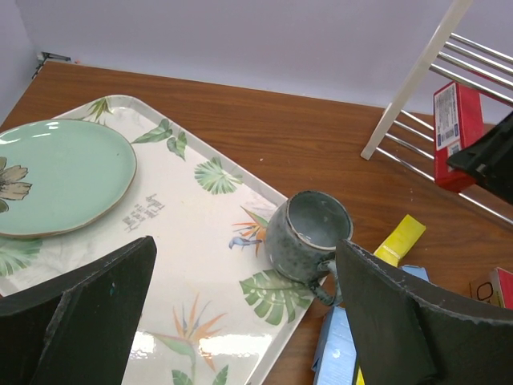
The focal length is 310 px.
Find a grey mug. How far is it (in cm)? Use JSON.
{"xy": [307, 226], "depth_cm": 40.8}
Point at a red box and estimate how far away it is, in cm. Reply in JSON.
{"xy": [457, 103], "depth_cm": 45.5}
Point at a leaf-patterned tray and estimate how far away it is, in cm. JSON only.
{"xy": [221, 314], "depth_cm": 34.3}
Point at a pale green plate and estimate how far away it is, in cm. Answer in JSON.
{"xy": [66, 170], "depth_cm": 40.9}
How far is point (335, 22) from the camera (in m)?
0.587
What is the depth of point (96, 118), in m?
0.495
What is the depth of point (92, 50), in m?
0.598
